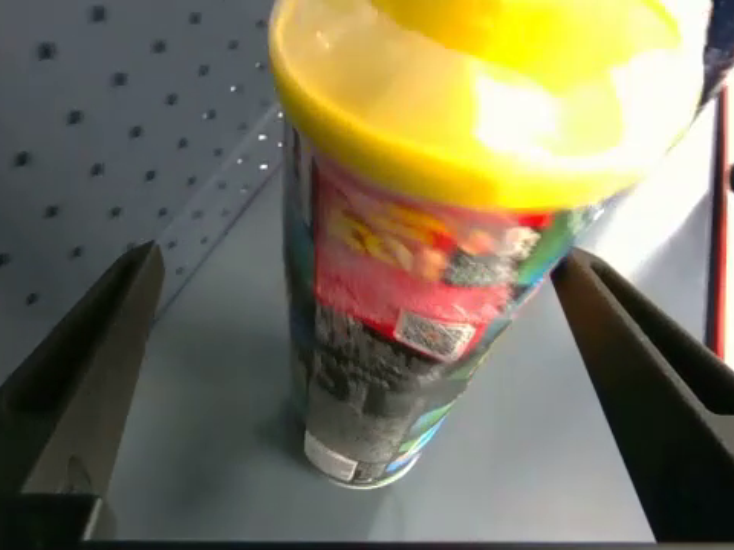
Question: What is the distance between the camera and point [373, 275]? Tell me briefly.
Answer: It's about 9.2 cm away.

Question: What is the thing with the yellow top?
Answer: It is a tall cylindrical can with a colourful printed label.

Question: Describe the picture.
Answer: A tall can with a yellow lid and a colourful label stands on a grey surface between two dark gripper fingers, with a grey panel dotted with holes behind it.

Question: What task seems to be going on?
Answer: The gripper seems to be picking up or putting down a can.

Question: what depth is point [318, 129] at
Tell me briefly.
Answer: The depth is 7.4 cm.

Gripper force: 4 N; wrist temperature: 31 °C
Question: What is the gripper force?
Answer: The gripper force is 4 N.

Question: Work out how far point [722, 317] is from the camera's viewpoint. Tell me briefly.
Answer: Roughly 31.9 cm from the viewpoint.

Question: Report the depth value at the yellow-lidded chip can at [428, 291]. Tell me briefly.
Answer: The yellow-lidded chip can at [428, 291] sits about 9.2 cm away.

